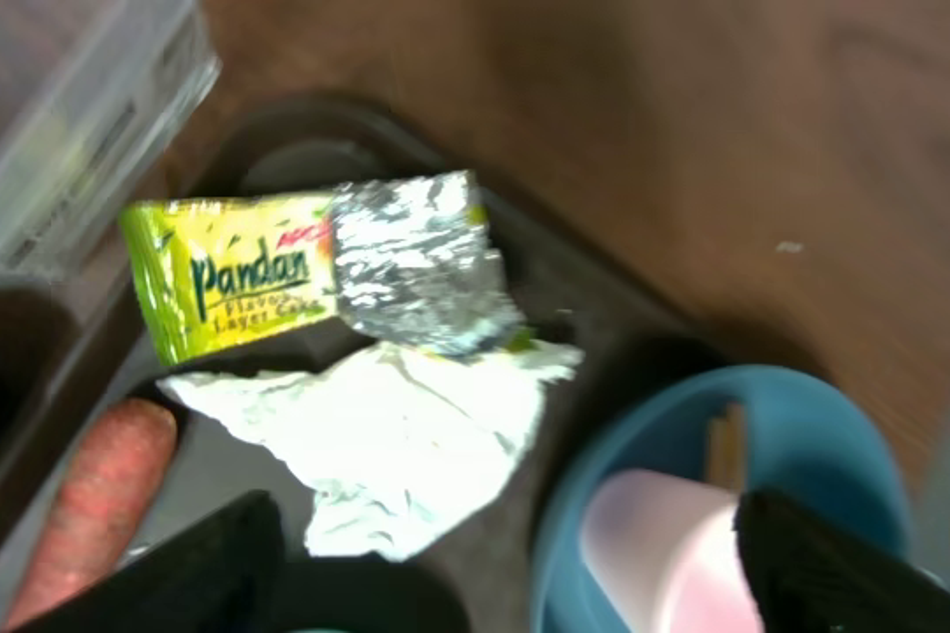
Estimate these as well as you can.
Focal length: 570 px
- What is the depth gap between the gripper fingertips and the brown tray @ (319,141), along the approach direction only? Give it in centimetres.
- 16 cm
- Is moving up or moving down in the wrist cam view what aims the gripper at the brown tray?
- Up
- how far till the fingertips are even with the light blue cup @ (820,456)
Give it in centimetres.
- 16 cm
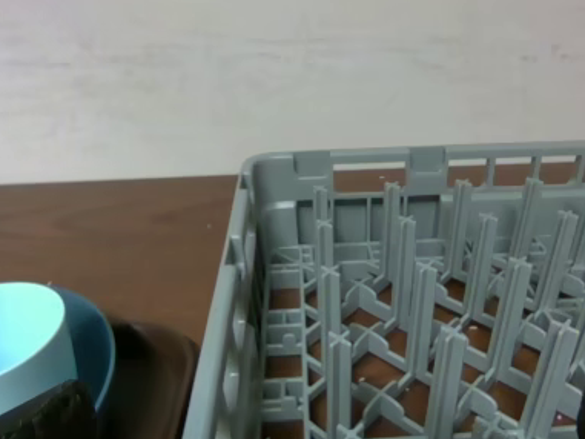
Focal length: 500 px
- What is the depth gap between the gripper fingertips and the blue plate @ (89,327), along the approach direction only? Give it in centimetres.
- 18 cm
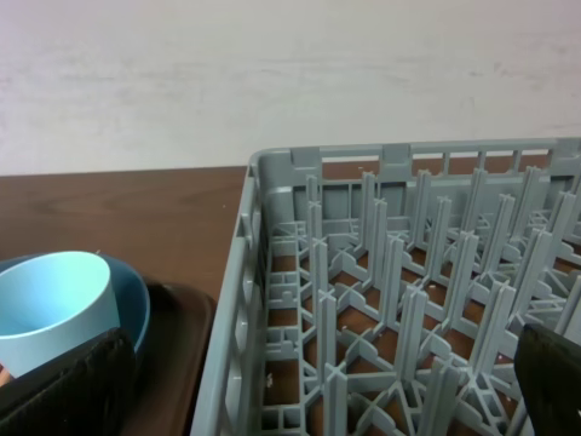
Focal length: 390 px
- What is the depth gap between the gripper fingertips and the light blue cup, along the approach direction only? Give it in centimetres.
- 15 cm
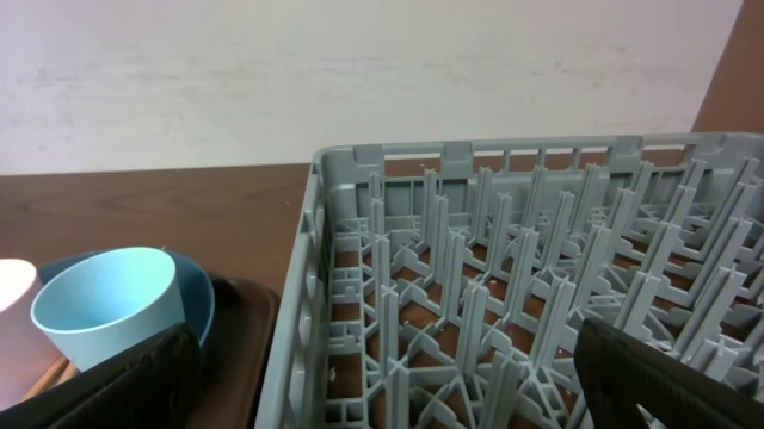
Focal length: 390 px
- What is the depth gap between the gripper fingertips and the brown tray @ (245,302), along the approach direction only? Give it in centimetres.
- 21 cm
